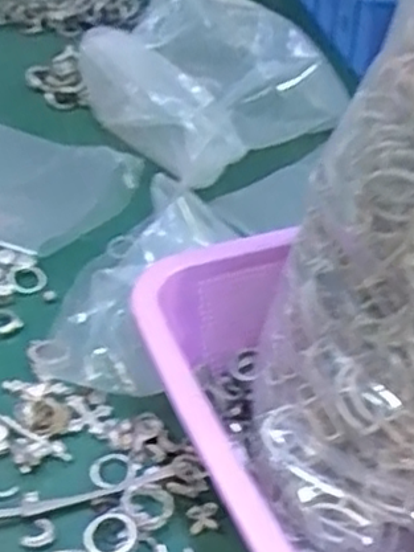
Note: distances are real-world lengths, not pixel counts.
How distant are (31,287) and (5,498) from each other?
0.163 meters

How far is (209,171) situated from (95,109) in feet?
0.506

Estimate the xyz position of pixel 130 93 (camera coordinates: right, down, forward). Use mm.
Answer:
(-60, -145, 658)

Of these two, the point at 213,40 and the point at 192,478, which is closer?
the point at 192,478

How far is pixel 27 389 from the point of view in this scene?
440 millimetres

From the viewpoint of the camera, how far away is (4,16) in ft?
2.724

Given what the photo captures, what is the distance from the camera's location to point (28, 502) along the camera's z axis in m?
0.390

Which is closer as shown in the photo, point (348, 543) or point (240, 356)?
point (348, 543)

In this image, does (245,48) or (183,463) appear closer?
(183,463)

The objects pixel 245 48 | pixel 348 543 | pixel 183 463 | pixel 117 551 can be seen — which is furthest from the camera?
pixel 245 48

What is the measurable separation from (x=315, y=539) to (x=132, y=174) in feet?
1.128

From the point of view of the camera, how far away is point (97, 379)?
0.443 m

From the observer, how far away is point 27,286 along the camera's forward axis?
51.9cm

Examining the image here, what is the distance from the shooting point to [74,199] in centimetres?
57.1

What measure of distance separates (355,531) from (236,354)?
143mm

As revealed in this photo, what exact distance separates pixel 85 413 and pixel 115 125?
1.026ft

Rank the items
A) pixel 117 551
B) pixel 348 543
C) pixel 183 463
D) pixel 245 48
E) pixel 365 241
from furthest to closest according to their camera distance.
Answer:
pixel 245 48
pixel 183 463
pixel 117 551
pixel 348 543
pixel 365 241

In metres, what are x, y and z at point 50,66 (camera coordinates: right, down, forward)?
(-0.131, -0.176, 0.705)

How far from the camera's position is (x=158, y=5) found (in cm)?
66.6

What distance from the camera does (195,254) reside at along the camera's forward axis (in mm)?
414

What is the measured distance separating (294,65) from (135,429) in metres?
0.342

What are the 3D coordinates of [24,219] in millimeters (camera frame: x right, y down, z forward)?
(-121, -37, 550)

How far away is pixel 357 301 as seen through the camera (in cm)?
31.3
